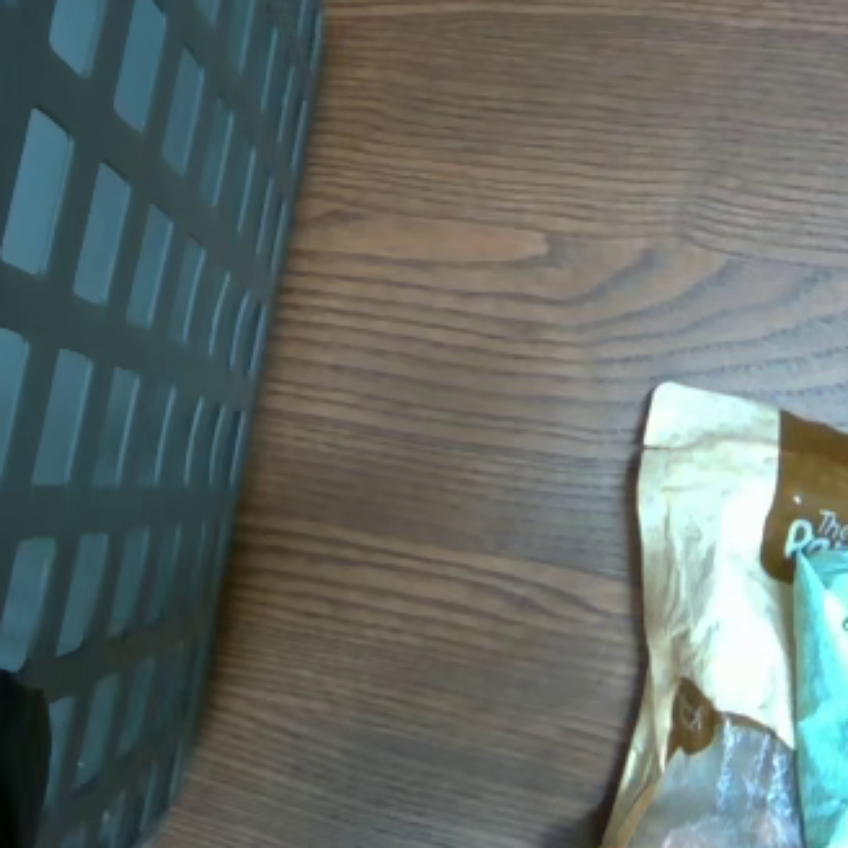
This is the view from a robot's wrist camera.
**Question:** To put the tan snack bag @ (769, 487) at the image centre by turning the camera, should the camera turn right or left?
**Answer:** right

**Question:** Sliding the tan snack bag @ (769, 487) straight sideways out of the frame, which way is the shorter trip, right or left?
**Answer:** right

